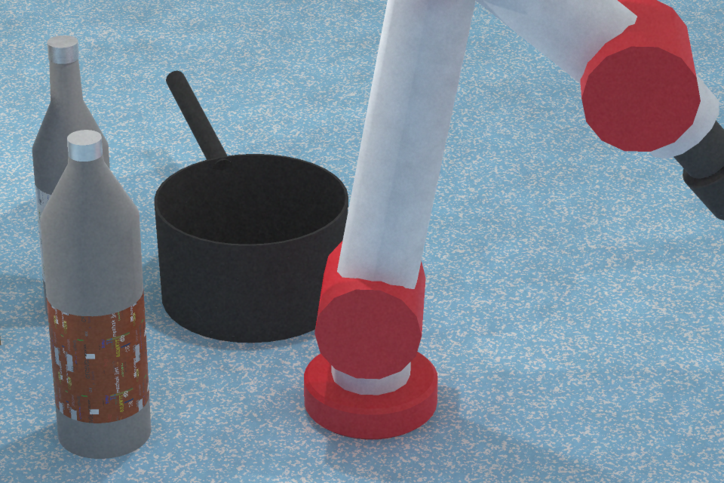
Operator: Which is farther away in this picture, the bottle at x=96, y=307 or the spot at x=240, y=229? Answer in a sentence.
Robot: The spot at x=240, y=229 lies farther out.
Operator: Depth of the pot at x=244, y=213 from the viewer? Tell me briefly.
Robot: Estimated at 222 cm.
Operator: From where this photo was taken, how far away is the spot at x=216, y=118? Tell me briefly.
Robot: About 253 cm from the camera.
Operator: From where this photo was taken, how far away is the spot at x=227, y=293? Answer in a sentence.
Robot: I'd say 205 cm.
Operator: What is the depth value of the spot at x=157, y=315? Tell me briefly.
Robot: Approximately 212 cm.
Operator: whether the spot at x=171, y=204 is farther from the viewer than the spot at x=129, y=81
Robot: no
